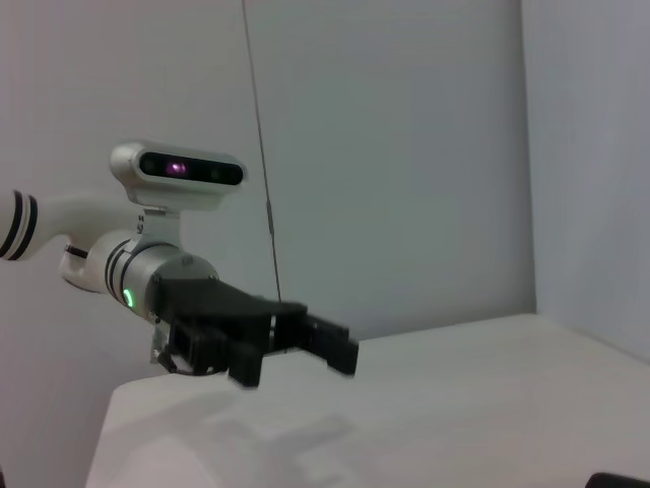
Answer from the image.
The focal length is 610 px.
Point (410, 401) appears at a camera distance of 66 centimeters.
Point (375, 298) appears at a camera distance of 90 centimeters.
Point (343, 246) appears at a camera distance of 88 centimeters.
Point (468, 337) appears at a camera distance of 86 centimeters.
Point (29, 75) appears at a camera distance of 77 centimeters.
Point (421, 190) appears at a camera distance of 88 centimeters.
